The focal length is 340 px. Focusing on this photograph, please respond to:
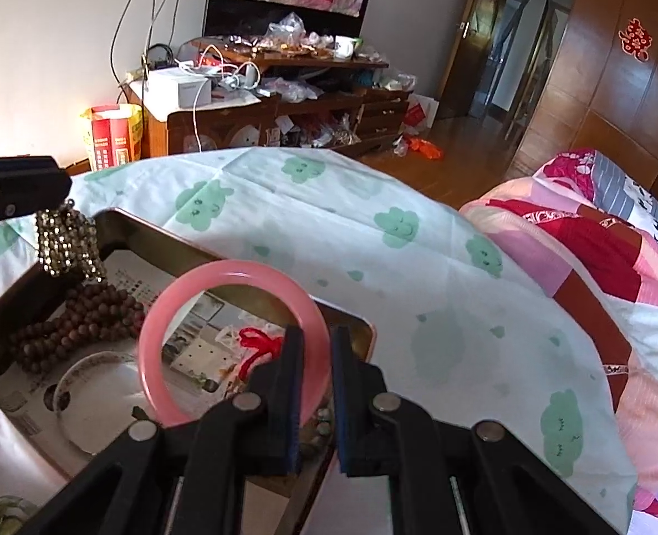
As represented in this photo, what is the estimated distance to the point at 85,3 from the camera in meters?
0.69

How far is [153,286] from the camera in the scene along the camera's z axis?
0.699ft

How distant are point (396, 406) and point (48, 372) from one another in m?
0.20

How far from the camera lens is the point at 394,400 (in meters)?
0.08

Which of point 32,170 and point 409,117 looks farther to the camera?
point 409,117

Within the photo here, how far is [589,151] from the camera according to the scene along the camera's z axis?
124.7 centimetres

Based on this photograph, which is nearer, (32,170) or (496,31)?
(32,170)

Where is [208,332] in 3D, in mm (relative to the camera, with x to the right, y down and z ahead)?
(-75, 41, 201)

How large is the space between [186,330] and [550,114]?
297.6 cm

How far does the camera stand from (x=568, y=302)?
362 millimetres

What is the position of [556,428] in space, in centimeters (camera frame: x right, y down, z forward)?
(16.9, 12.1, 18.9)

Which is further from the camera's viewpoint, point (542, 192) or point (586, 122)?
point (586, 122)

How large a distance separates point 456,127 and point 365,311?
3.28 meters

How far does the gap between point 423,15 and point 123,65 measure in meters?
2.01

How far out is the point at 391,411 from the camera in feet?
0.25

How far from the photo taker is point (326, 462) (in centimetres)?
15.1

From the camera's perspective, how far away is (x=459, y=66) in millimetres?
2548

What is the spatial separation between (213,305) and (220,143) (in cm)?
104.9

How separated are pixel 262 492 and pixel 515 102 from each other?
4.76 metres

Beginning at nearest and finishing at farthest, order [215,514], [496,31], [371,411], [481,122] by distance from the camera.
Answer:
[215,514], [371,411], [496,31], [481,122]

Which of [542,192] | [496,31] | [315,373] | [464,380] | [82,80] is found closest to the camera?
[315,373]

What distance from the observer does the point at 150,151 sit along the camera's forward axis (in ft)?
3.56

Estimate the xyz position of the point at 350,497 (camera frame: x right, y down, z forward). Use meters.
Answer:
(0.013, 0.121, 0.150)
